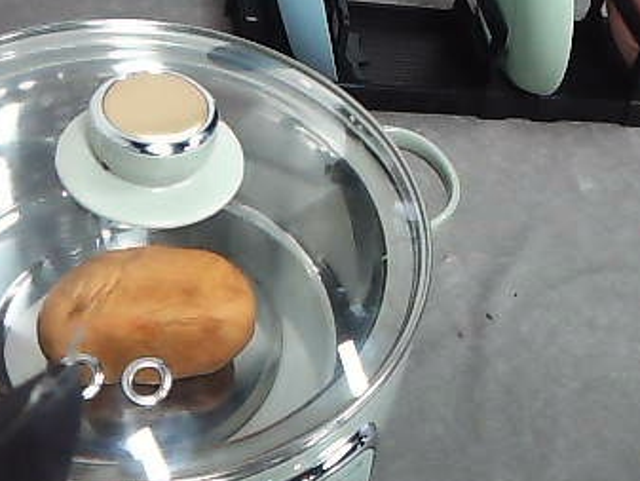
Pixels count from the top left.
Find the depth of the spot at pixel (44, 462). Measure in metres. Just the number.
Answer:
0.116
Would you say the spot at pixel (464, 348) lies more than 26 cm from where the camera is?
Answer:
yep
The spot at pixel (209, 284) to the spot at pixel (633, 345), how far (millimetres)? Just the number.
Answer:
292
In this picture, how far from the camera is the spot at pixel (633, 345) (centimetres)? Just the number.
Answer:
54.4
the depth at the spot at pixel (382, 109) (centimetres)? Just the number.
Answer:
64.8
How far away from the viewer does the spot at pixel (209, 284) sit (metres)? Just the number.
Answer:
0.399
